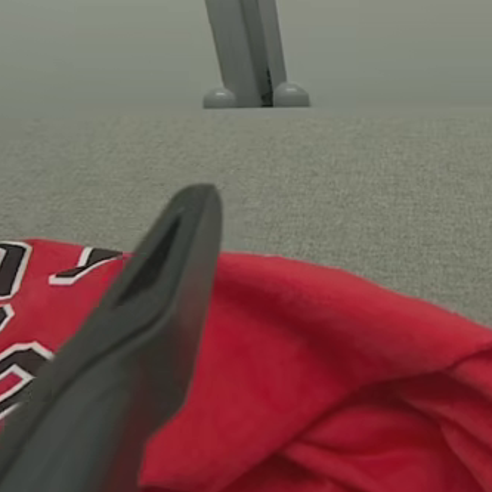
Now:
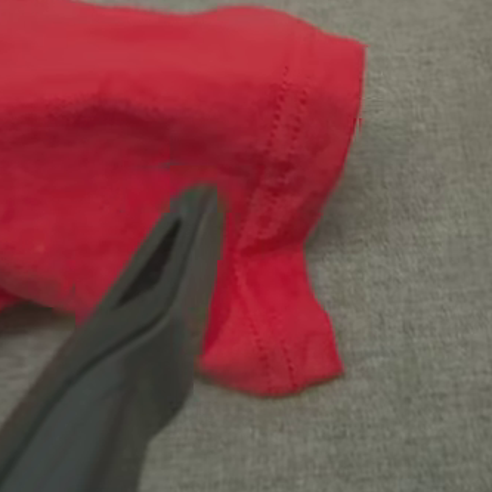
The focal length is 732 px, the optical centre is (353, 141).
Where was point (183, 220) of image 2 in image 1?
on the gripper
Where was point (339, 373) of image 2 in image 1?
out of view
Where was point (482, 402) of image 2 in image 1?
out of view
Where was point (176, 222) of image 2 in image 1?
on the gripper
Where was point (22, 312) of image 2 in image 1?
out of view
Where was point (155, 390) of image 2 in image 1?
on the gripper
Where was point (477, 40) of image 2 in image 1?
out of view
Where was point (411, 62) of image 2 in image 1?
out of view
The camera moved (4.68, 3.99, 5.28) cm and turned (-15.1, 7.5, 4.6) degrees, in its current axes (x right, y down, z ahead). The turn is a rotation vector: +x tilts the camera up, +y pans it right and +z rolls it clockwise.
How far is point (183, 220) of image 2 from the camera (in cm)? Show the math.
Match in image 1: it moves with the camera, so can't triangulate
Depth by eye ≈ 9.3 cm
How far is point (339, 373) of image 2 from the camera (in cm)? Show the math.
Match in image 1: out of view, so can't triangulate
Depth by eye ≈ 15.9 cm
